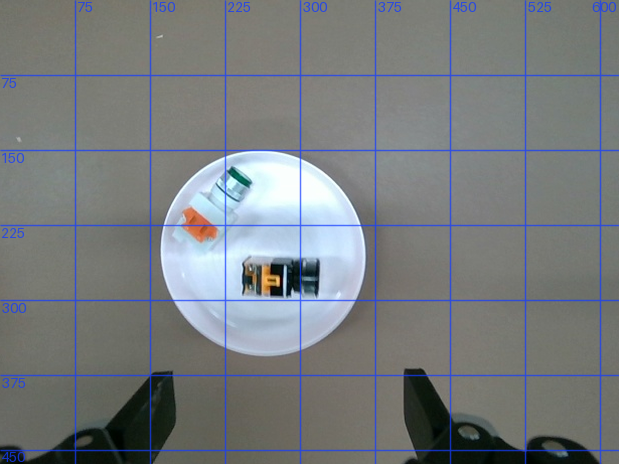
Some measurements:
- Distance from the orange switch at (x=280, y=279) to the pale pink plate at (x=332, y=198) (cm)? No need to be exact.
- 8 cm
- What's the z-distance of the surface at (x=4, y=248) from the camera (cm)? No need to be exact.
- 38 cm
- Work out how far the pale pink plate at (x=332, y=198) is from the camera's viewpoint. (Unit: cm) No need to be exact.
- 34 cm
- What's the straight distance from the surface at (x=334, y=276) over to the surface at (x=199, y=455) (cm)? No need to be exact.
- 23 cm
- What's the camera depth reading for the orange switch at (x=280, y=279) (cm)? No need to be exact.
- 33 cm
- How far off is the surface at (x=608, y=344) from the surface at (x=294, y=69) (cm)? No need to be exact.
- 38 cm
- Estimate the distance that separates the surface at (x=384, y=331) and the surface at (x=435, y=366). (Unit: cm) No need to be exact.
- 6 cm
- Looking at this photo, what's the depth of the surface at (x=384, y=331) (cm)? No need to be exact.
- 36 cm
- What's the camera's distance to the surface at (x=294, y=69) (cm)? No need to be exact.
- 34 cm
